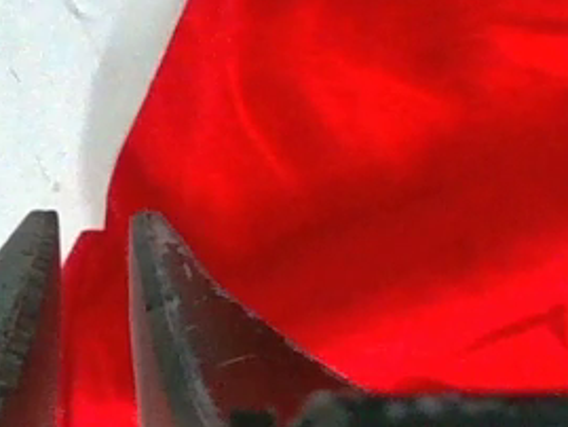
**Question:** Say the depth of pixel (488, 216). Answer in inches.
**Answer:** 7.0 in.

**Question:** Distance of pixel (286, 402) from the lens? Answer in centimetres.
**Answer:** 7.7 cm.

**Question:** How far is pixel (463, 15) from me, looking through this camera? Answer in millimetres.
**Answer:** 162 mm.

